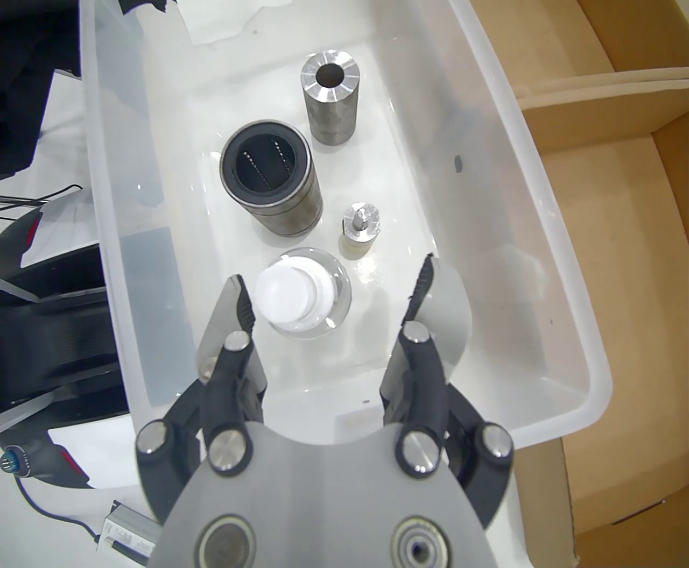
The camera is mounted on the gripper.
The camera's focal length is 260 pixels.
From where the camera is, is pixel column 488, row 356 the more distant one compared to pixel column 133, row 349? (Y/N) Y
Quick one: pixel column 171, row 105 or the tub at column 537, row 214, which is farther out from the camera? Farther: pixel column 171, row 105
I need to know which is nearer the camera, pixel column 316, row 37 or pixel column 595, row 410. Pixel column 595, row 410 is closest.
Could you tell me how far apart pixel column 316, row 37 and pixel column 595, row 410 really are? Straight line: 29.8 cm.
Give me the range from the camera to pixel column 142, row 63. I'd say 17.5 cm.
How far does the camera sit from pixel column 518, row 129? Around 10.4 cm.
Straight-line distance, pixel column 518, row 129 to the tub at column 537, row 214? I'd say 3.8 cm.
